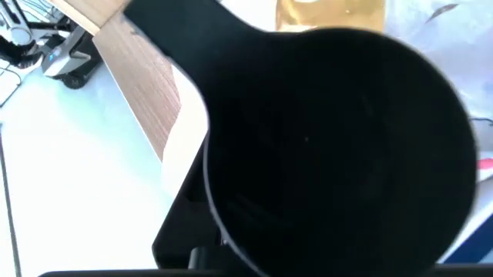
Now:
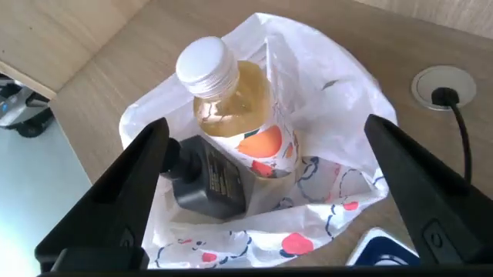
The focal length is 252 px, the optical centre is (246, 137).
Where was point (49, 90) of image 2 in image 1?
[94, 26]
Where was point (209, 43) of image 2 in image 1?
out of view
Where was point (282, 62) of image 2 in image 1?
out of view
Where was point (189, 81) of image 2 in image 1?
out of view
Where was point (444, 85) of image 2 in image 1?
out of view
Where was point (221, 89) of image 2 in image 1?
out of view
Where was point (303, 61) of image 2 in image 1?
out of view
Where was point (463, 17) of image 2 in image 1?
out of view
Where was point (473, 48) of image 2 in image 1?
out of view
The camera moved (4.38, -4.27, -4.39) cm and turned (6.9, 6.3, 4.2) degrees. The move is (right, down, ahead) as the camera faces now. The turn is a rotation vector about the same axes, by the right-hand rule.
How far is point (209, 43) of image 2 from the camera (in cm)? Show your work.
Same point in image 1: out of view, so can't triangulate
Depth by eye ~ 16.7 cm
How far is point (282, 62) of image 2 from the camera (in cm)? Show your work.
Same point in image 1: out of view, so can't triangulate
Depth by eye ~ 30.5 cm
